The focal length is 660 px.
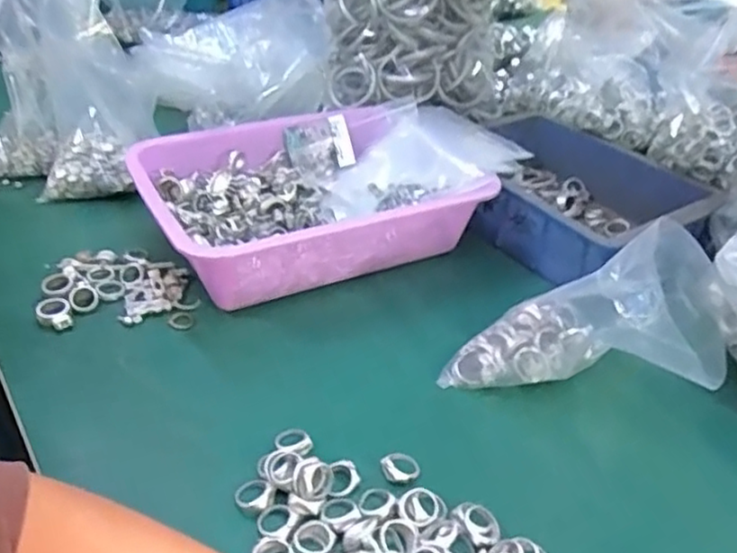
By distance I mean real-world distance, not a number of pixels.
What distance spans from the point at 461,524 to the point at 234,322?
246mm

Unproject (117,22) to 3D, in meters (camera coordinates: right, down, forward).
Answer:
(-0.413, -0.417, 1.075)

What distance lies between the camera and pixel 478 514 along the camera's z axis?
39.7 cm

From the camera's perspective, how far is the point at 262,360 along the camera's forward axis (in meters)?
0.504

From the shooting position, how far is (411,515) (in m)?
0.397

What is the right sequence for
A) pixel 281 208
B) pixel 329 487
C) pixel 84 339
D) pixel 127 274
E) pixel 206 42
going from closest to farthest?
pixel 329 487, pixel 84 339, pixel 127 274, pixel 281 208, pixel 206 42

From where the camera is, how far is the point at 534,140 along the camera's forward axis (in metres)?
0.787

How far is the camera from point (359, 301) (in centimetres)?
58.5

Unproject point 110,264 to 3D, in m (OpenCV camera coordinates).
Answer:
(-0.228, -0.011, 0.577)

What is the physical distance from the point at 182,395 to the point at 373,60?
0.465m

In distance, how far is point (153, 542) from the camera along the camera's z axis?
0.292 meters

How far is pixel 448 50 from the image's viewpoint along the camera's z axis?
0.757 metres

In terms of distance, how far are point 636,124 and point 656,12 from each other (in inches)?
5.15

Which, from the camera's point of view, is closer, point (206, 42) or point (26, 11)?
point (26, 11)

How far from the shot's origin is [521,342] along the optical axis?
508 mm

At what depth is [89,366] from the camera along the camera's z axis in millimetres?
489

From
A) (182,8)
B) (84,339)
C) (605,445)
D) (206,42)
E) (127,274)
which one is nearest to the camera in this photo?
(605,445)

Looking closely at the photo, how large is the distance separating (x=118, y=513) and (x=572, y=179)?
0.591m

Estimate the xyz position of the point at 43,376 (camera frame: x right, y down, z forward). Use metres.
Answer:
(-0.239, 0.074, 0.479)

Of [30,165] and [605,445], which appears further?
[30,165]

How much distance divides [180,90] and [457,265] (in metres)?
0.416

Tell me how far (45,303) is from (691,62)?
2.264 feet

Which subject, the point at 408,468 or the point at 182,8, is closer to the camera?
the point at 408,468
